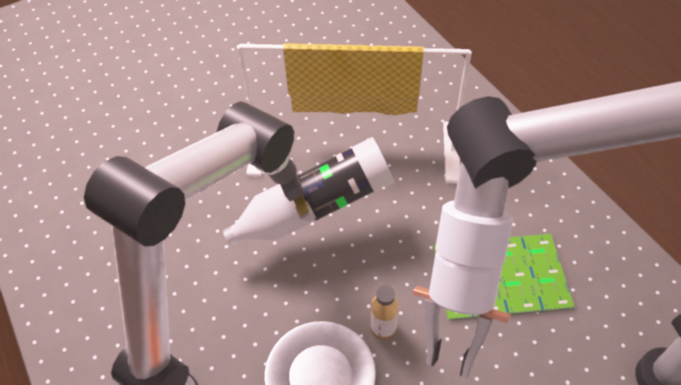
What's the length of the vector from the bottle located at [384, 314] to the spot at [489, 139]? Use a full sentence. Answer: The real-world distance between the bottle located at [384, 314] and the spot at [489, 139] is approximately 20.0 inches.
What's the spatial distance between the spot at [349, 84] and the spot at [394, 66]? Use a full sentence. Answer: The 3D distance between the spot at [349, 84] and the spot at [394, 66] comes to 3.7 inches.
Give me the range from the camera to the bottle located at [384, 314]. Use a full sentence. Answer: The scene depth at the bottle located at [384, 314] is 42.2 inches.
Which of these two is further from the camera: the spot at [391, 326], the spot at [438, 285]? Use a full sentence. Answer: Checking the spot at [391, 326] against the spot at [438, 285], the farther from the camera turns out to be the spot at [391, 326].
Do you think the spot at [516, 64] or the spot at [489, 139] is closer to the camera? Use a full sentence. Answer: Between the spot at [516, 64] and the spot at [489, 139], the lens is nearest to the spot at [489, 139].
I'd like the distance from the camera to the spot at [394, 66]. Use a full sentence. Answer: The z-distance from the camera to the spot at [394, 66] is 46.9 inches.
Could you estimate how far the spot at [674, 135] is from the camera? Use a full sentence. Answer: Relative to the camera, the spot at [674, 135] sits at a depth of 24.0 inches.
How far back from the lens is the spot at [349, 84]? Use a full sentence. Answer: Relative to the camera, the spot at [349, 84] sits at a depth of 48.5 inches.
